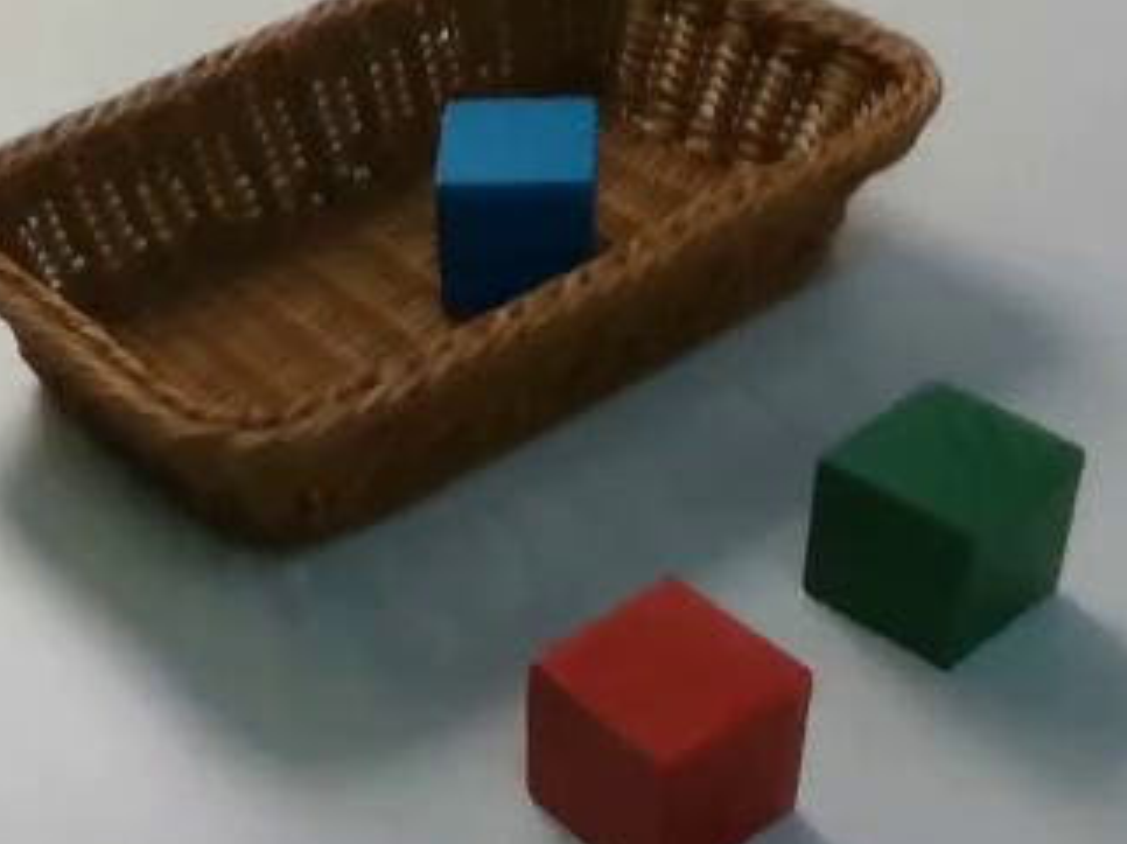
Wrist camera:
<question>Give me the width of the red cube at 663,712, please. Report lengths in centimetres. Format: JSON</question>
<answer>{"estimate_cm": 7.1}</answer>
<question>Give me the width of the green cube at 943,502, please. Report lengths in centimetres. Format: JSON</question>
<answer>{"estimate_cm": 7.5}</answer>
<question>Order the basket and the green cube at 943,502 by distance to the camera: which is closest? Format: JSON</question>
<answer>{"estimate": "green cube"}</answer>
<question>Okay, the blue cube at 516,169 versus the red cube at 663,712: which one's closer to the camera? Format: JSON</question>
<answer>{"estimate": "red cube"}</answer>
